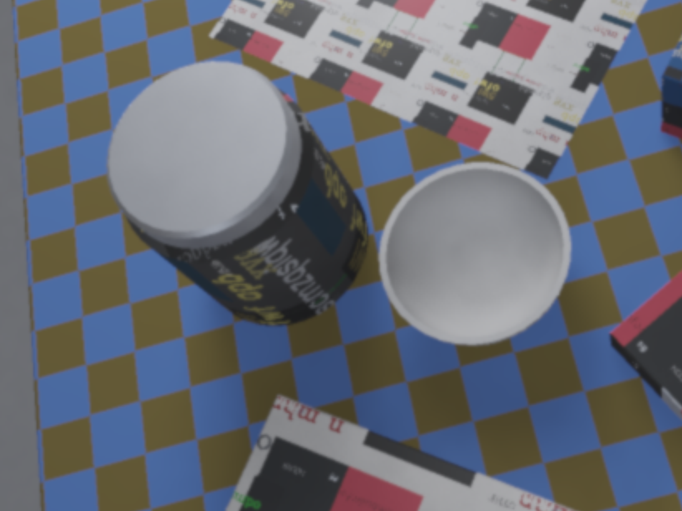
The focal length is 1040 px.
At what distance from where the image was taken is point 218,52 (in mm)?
575

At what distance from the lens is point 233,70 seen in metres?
0.426

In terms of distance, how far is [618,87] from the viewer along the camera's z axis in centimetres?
50.3

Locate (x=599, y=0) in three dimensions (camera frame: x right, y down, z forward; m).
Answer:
(0.133, -0.131, 0.522)

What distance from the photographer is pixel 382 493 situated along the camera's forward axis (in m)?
0.427

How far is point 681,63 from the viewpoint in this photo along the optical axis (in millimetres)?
439

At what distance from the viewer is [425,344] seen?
484 mm

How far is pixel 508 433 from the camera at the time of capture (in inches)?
18.07

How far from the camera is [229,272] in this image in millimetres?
433

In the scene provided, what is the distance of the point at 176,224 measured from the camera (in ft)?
1.338
